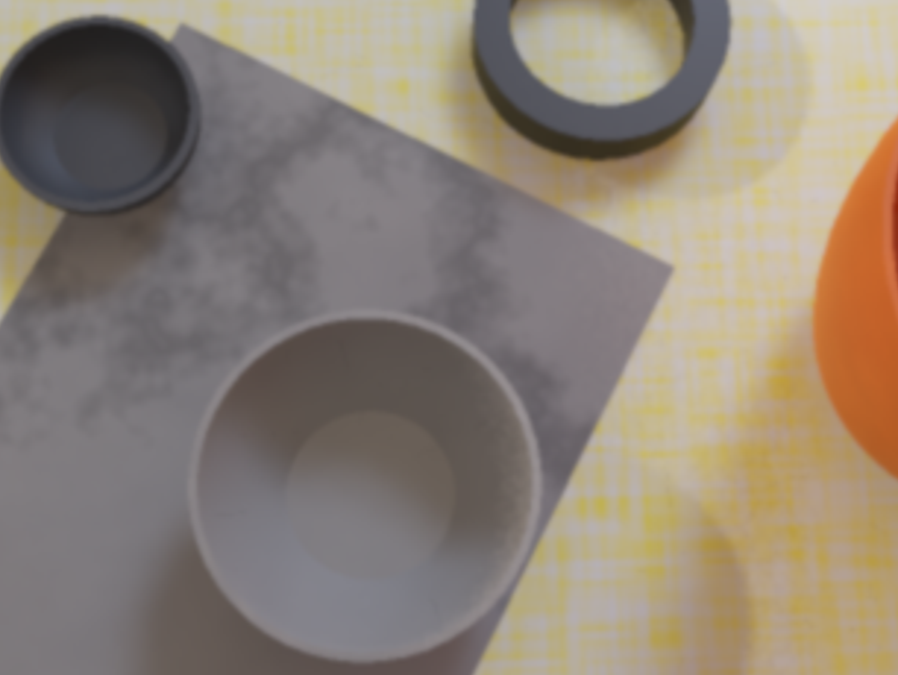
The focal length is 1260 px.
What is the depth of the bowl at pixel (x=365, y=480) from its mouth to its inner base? About 50 mm
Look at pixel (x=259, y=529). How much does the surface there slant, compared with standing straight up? About 36 deg
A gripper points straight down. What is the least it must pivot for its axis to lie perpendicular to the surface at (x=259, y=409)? About 61 deg
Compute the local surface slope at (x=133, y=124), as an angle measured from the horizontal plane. About 0 deg
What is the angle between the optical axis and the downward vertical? About 13 deg
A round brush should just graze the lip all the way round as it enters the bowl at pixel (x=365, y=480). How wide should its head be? About 118 mm
